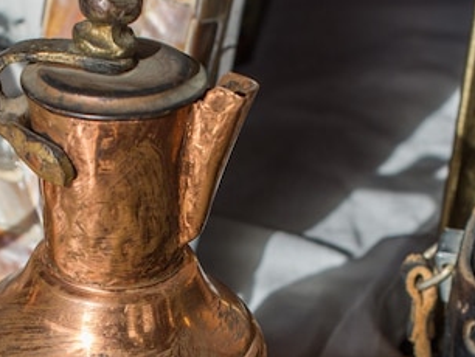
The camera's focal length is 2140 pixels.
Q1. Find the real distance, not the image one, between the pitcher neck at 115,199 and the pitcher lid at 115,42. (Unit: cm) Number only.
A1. 4.4

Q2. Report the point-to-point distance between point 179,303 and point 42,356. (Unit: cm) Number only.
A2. 4.3

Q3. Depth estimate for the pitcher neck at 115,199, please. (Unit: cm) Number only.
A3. 59.9

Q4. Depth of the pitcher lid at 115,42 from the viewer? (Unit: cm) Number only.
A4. 58.9

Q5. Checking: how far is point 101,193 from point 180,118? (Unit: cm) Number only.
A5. 3.0

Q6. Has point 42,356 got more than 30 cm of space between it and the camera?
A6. Yes.

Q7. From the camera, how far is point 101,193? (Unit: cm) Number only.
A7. 59.8

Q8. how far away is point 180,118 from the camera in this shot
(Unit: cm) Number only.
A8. 59.5

